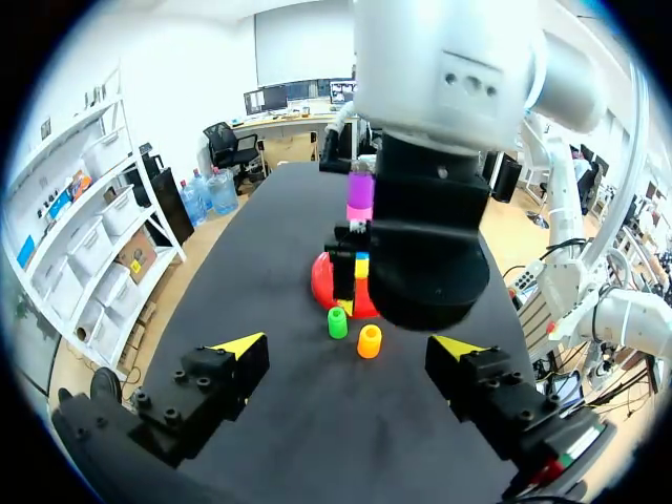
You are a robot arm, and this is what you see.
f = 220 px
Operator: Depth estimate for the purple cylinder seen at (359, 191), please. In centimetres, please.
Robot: ~27.2 centimetres
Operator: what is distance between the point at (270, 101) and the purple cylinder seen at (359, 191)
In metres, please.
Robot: ~3.139 metres
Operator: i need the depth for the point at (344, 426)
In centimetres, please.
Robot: ~22.2 centimetres
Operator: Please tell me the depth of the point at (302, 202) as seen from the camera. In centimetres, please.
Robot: ~61.6 centimetres
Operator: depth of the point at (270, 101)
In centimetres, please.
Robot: ~237.7 centimetres
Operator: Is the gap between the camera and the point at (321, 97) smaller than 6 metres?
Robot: yes
